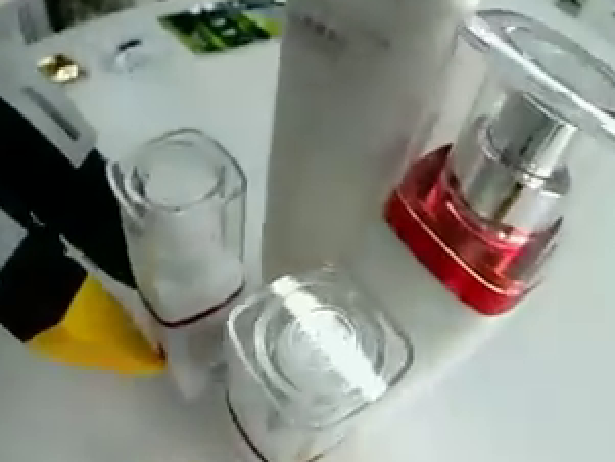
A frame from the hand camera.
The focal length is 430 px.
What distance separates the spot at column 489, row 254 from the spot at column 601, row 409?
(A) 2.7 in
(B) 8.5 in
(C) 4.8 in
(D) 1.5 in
B
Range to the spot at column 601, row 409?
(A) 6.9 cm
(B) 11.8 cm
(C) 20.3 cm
C
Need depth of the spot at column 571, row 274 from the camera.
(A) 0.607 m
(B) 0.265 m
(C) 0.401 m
B
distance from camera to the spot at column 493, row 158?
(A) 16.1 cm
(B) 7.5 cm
B
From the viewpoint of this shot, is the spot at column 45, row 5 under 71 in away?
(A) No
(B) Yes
B
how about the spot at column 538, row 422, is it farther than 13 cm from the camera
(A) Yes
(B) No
A
